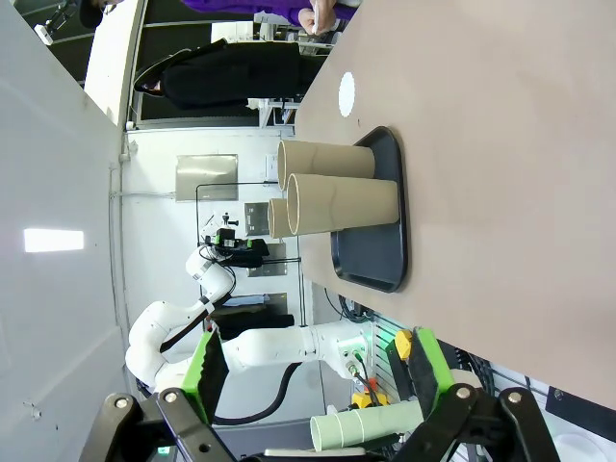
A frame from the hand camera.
Input: If I'm looking through this camera, how far away is the surface at (x=246, y=114)?
a) 14.6 ft b) 30.8 ft
Output: a
Input: What's the camera's distance to the surface at (x=42, y=84)?
a) 4.0 ft b) 5.9 ft c) 1.9 ft d) 2.8 ft
Output: b
Input: From the camera, how far is the surface at (x=376, y=205)?
a) 1.0 ft b) 1.6 ft
Output: b
